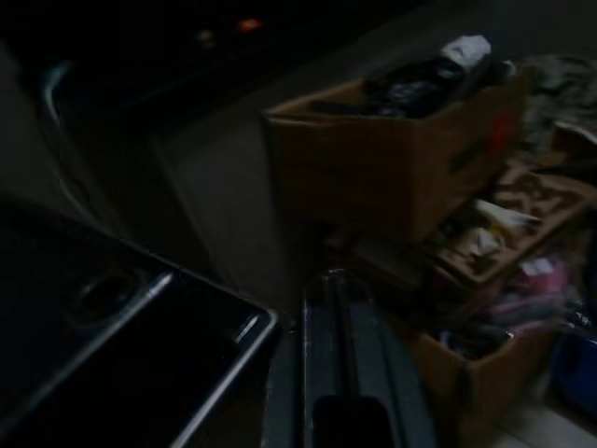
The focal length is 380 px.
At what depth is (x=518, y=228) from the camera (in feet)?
2.425

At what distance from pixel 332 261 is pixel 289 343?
2.711 ft

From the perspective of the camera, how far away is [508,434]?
2.880ft

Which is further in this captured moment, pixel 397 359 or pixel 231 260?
pixel 231 260

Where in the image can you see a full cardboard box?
(401, 159)

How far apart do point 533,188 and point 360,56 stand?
49.1 centimetres

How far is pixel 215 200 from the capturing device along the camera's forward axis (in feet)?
2.359

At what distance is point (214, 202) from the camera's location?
72.0 cm

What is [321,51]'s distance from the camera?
822mm

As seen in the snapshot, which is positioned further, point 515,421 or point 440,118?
point 515,421

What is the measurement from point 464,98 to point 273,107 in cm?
36.4

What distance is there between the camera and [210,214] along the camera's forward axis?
720mm

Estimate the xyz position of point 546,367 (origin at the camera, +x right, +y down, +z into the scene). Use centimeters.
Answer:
(63.5, 38.1, 95.5)

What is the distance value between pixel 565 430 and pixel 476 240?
546mm

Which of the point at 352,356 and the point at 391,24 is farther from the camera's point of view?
the point at 391,24

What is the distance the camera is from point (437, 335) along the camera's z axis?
746mm

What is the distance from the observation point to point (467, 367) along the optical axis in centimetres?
64.8

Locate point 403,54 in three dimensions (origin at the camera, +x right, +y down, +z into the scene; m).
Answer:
(0.276, -0.425, 0.979)
